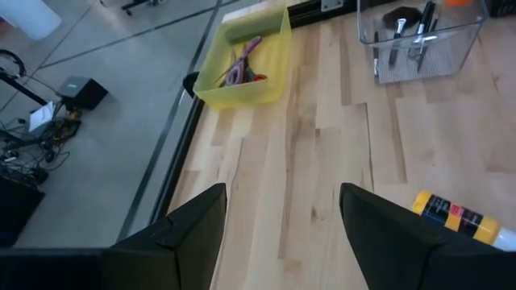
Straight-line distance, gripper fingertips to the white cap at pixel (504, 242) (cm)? 29.1 cm.
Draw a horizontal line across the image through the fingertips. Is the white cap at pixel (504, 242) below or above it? Below.
